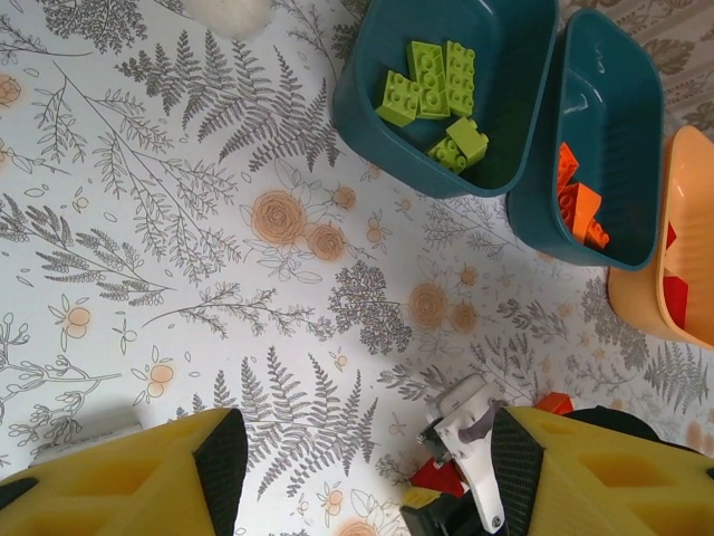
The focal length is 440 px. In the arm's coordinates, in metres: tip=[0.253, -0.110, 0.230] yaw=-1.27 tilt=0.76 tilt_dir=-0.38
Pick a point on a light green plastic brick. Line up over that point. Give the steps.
Light green plastic brick: pixel (470, 140)
Where the gripper would land: (194, 357)
Error right in the picture ≈ 0.205 m
Error up in the picture ≈ 0.169 m
Picture right, in the arm's axes = (cos(yaw), sin(yaw)) = (cos(-1.27), sin(-1.27)) = (0.296, -0.955)
Picture up, in the arm's axes = (-sin(yaw), cos(yaw)) = (0.955, 0.296)
Move = error right · picture right + error up · picture up = 0.205 · (0.296, -0.955) + 0.169 · (0.955, 0.296) = (0.222, -0.146) m
Goal = tip + move = (0.253, -0.110) + (0.222, -0.146) = (0.475, -0.256) m
Length of the move = √(0.222² + (-0.146)²) = 0.266 m
Already lined up (within 0.02 m)? 0.266 ≥ 0.02, so no
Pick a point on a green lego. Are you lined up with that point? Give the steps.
Green lego: pixel (399, 99)
Where the gripper would land: (194, 357)
Error right in the picture ≈ 0.144 m
Error up in the picture ≈ 0.195 m
Picture right, in the arm's axes = (cos(yaw), sin(yaw)) = (cos(-1.27), sin(-1.27)) = (0.296, -0.955)
Picture up, in the arm's axes = (-sin(yaw), cos(yaw)) = (0.955, 0.296)
Move = error right · picture right + error up · picture up = 0.144 · (0.296, -0.955) + 0.195 · (0.955, 0.296) = (0.229, -0.080) m
Goal = tip + move = (0.253, -0.110) + (0.229, -0.080) = (0.482, -0.190) m
Length of the move = √(0.229² + (-0.080)²) = 0.243 m
Lined up (within 0.02 m)? 0.243 ≥ 0.02, so no
